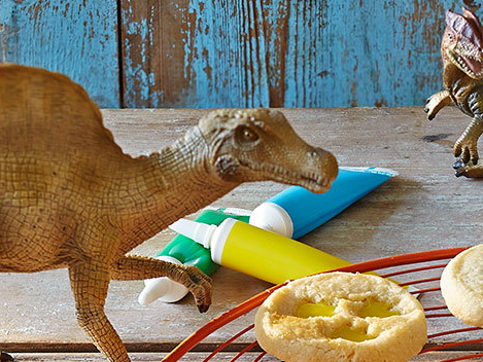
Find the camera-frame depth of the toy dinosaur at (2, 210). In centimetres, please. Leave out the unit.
67.8

